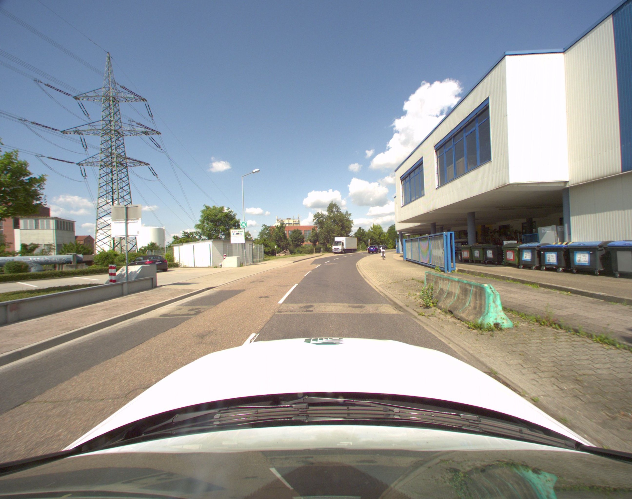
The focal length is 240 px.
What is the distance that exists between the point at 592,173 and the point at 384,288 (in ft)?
35.6

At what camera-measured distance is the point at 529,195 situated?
15135 millimetres

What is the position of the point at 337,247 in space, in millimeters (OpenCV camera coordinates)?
(3608, -144, 50201)

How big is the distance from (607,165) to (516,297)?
9326mm

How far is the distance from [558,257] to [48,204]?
19985mm

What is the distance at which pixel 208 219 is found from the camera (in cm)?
4575

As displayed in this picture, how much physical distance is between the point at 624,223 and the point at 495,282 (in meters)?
7.08

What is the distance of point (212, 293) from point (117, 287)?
9.76ft

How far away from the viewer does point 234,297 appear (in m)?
8.06

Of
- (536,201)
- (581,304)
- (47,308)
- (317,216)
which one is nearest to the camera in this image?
(581,304)

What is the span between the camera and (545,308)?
4620 millimetres

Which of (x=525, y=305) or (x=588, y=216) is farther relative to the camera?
(x=588, y=216)

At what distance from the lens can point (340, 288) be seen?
9005 millimetres

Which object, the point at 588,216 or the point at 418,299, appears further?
the point at 588,216

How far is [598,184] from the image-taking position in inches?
418

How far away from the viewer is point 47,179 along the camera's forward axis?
6755 millimetres

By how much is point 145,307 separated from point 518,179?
16.1m

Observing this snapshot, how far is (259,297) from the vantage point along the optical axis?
25.4 feet

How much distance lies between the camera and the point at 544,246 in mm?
12086

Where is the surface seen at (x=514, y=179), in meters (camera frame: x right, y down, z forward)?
(9.41, -3.27, 11.48)

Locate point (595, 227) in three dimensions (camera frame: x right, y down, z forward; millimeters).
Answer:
(12587, -916, 10812)

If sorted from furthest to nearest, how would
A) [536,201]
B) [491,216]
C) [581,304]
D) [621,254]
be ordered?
[491,216]
[536,201]
[621,254]
[581,304]

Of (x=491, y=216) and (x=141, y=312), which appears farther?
(x=491, y=216)
